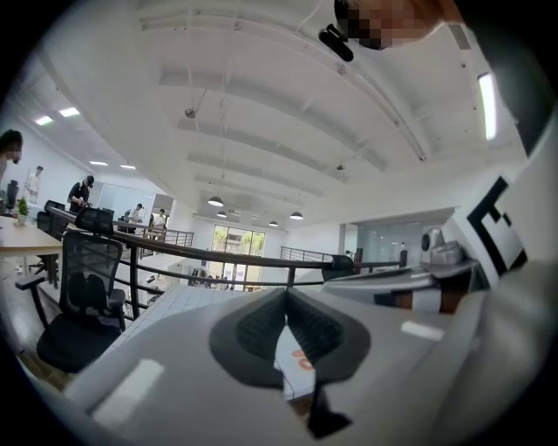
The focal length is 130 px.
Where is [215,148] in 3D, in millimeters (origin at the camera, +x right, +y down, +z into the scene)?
(-2021, -2285, 3473)

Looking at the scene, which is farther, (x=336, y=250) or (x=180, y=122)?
(x=336, y=250)

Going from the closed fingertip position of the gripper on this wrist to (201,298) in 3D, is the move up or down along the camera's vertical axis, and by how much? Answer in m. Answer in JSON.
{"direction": "down", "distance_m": 0.402}

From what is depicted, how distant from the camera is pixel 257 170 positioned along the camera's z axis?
4.635 meters

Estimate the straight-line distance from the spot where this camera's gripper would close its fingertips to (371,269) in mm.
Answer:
2211

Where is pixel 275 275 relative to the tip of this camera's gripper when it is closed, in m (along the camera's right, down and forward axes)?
(-0.315, 2.744, 6.532)

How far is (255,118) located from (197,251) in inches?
116.76

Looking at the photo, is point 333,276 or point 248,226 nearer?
point 333,276

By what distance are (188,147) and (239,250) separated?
521.4 cm

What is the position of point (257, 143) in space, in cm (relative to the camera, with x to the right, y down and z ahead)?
(-64.8, -214.2, 318.8)

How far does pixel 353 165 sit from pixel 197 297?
4.469 metres

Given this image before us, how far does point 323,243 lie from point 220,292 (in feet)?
16.589

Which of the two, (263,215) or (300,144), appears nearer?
(300,144)

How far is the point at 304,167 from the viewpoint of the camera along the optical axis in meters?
4.115

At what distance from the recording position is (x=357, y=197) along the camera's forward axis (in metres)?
4.248

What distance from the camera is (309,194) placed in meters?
5.765

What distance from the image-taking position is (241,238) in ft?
22.428

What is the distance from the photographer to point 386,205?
3.348m

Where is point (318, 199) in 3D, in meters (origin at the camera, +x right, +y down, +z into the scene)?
(1.723, -1.114, 5.964)

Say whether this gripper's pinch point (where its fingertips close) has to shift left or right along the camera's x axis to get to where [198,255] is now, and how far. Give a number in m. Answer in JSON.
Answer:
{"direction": "left", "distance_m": 0.652}

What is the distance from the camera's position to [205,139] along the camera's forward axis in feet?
10.051

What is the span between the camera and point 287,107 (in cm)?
197.4

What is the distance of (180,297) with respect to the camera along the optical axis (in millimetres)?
587

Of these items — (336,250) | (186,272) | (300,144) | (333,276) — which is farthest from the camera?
(186,272)

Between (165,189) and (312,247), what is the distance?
6072 millimetres

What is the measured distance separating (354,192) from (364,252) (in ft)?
8.749

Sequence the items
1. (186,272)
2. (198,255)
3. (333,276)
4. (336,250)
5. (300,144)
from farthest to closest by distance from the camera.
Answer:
(186,272), (336,250), (300,144), (333,276), (198,255)
